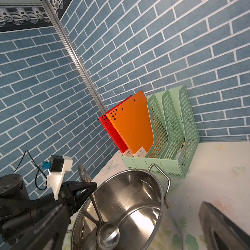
In this image, the long slim grey metal spoon at [97, 207] sits on the gripper's left.
The along-axis distance from the fingertips to the long slim grey metal spoon at [97, 207] works out to 9.0 inches.
